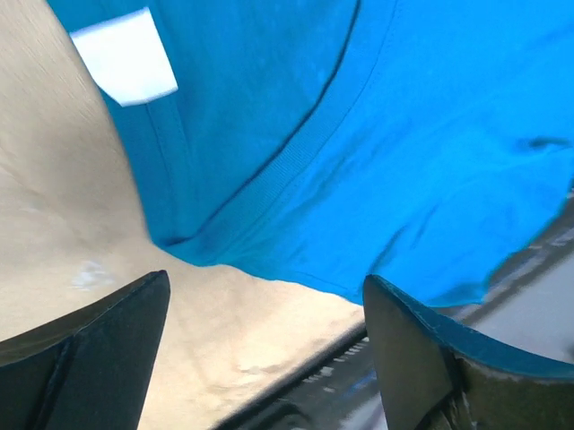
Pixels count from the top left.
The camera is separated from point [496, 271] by 35.4 centimeters.
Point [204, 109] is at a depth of 14.4 centimeters.
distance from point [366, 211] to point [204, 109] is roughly 11.5 centimeters
